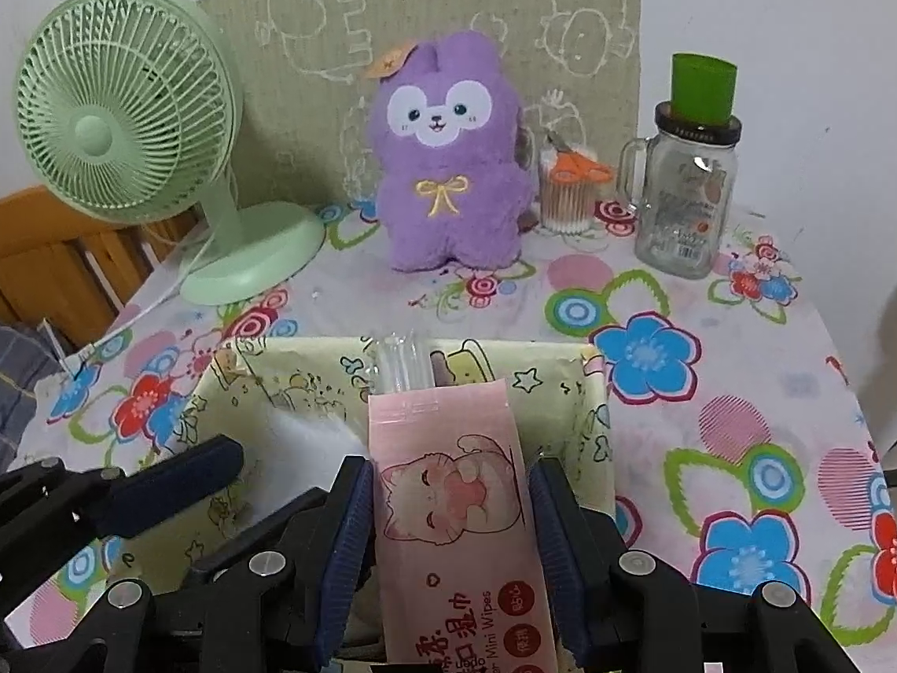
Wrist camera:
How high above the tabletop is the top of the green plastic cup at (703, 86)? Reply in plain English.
The top of the green plastic cup at (703, 86) is 7.3 inches above the tabletop.
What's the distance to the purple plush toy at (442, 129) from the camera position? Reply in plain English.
Relative to the camera, the purple plush toy at (442, 129) sits at a depth of 14.6 inches.
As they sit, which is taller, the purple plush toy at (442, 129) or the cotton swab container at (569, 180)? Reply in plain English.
The one that's taller is the purple plush toy.
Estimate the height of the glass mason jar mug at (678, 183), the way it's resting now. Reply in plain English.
As it sits, the glass mason jar mug at (678, 183) is 5.2 inches tall.
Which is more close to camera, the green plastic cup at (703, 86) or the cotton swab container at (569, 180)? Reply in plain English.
Between the green plastic cup at (703, 86) and the cotton swab container at (569, 180), the lens is nearest to the green plastic cup.
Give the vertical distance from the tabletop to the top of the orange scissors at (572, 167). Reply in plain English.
The top of the orange scissors at (572, 167) is 3.2 inches above the tabletop.
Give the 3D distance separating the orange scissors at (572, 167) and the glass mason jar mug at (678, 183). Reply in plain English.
Straight-line distance, the orange scissors at (572, 167) to the glass mason jar mug at (678, 183): 3.6 inches.
